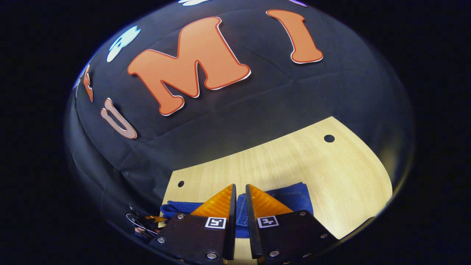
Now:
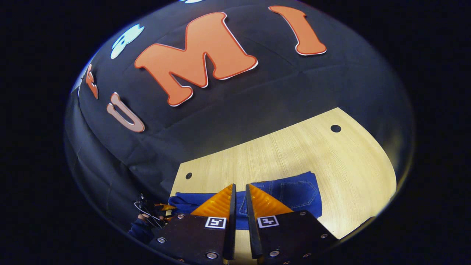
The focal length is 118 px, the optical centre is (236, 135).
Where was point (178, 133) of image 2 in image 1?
[170, 141]
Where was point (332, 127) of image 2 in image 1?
[326, 137]
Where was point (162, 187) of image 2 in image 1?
[155, 193]
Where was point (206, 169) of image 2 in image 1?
[198, 178]
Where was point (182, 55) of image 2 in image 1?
[174, 63]
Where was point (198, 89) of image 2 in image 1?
[189, 99]
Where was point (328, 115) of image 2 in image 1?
[321, 125]
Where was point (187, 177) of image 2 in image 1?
[179, 185]
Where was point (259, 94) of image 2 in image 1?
[251, 105]
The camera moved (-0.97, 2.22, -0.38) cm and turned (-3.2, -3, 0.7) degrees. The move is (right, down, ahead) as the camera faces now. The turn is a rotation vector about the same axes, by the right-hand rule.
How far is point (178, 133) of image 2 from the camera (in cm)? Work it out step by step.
Match in image 1: (170, 141)
Lens distortion: too large to triangulate
Estimated depth: about 51.6 cm
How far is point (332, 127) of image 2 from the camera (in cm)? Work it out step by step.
Match in image 1: (326, 137)
Lens distortion: too large to triangulate
Estimated depth: about 43.4 cm
